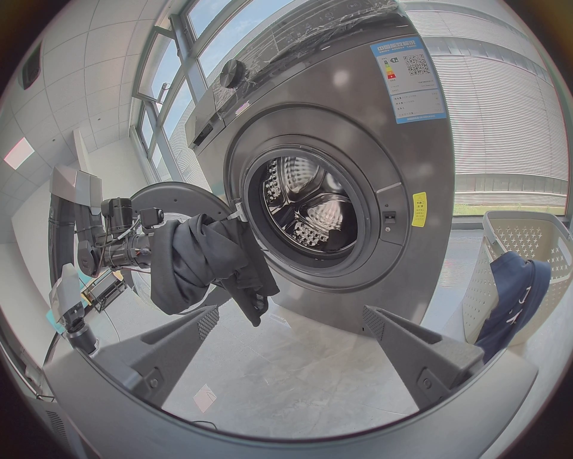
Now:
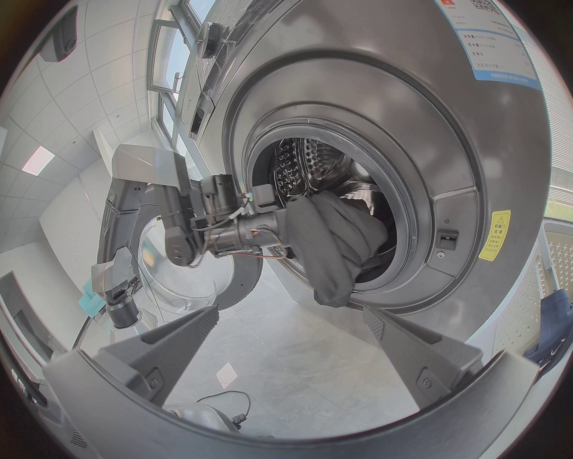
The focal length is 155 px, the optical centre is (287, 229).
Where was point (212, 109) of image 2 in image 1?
[222, 128]
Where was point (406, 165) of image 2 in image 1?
[358, 175]
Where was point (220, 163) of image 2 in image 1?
[218, 173]
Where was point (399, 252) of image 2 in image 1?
[359, 232]
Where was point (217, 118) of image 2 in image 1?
[224, 136]
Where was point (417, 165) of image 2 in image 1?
[364, 174]
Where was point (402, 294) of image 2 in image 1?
[367, 268]
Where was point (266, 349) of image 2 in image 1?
[253, 351]
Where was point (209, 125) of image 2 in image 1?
[215, 140]
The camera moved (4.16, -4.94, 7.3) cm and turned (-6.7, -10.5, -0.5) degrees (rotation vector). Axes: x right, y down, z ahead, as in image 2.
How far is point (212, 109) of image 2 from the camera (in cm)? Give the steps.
In image 1: (222, 128)
Lens distortion: too large to triangulate
Estimated depth ≈ 21.5 cm
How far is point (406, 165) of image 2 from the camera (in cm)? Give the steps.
In image 1: (358, 175)
Lens distortion: too large to triangulate
Estimated depth ≈ 10.8 cm
